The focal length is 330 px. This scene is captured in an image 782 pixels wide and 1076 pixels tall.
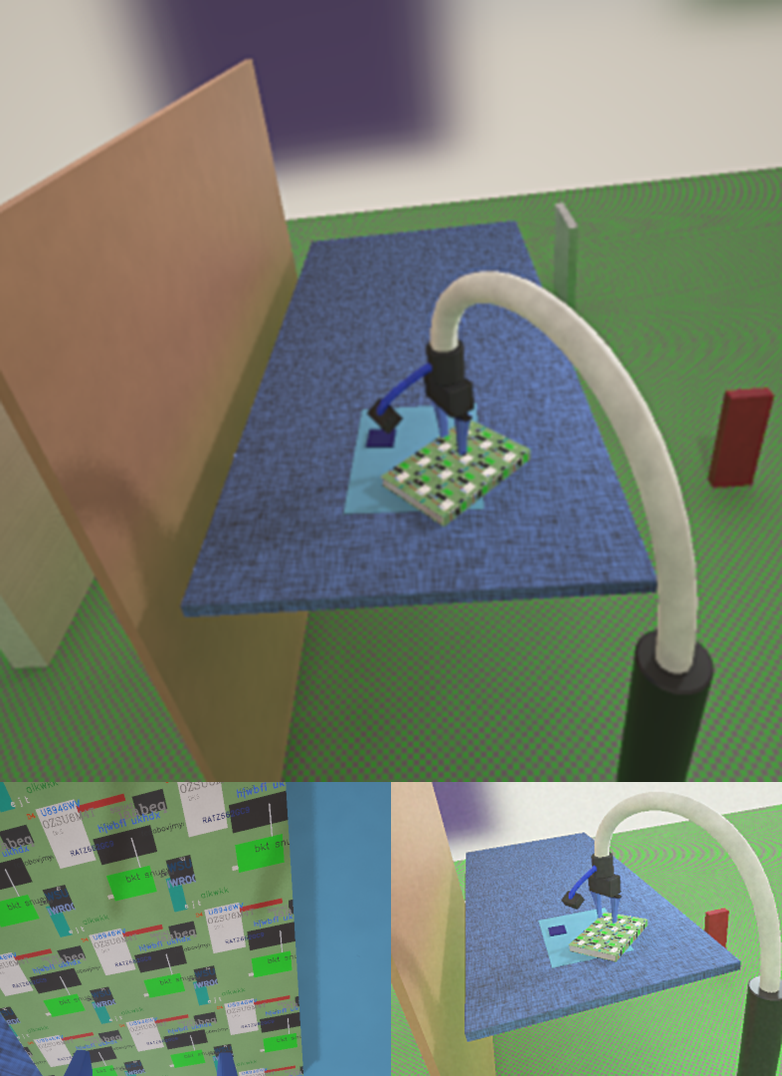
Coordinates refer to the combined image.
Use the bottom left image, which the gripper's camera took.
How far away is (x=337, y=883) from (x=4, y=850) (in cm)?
14.9

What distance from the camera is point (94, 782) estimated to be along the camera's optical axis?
12.2cm

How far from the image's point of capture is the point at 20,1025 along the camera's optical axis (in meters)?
0.168

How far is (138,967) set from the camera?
6.14 inches

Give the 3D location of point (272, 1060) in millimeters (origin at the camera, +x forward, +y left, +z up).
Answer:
(187, -45, -77)

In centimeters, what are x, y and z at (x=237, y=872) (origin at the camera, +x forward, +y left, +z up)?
(13.8, -1.7, 2.3)

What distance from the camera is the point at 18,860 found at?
0.132m

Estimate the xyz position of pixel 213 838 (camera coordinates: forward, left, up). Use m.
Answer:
(0.132, -0.007, 0.035)

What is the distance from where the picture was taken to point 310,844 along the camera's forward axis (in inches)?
6.17

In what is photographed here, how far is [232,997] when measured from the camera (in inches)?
6.54

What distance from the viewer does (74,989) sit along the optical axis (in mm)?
160

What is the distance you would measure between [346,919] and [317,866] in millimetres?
34

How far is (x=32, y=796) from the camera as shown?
12.3cm

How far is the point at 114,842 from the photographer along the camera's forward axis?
13.1cm
